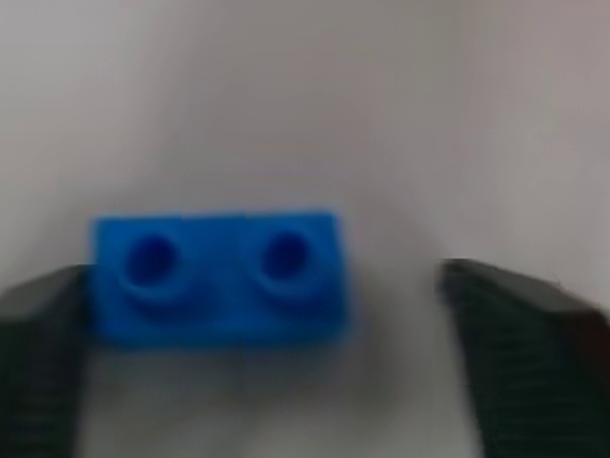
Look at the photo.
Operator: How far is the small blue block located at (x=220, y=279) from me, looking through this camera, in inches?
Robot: About 3.9 inches from the camera.
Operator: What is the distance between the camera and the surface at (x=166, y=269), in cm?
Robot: About 10.1 centimetres from the camera.
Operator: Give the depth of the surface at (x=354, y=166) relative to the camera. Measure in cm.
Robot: Roughly 11.3 centimetres.
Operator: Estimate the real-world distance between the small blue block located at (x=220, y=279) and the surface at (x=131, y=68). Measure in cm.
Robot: Somewhere around 3.8 centimetres.
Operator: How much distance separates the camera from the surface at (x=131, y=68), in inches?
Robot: Roughly 4.6 inches.
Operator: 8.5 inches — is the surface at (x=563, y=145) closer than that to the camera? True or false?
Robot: True.
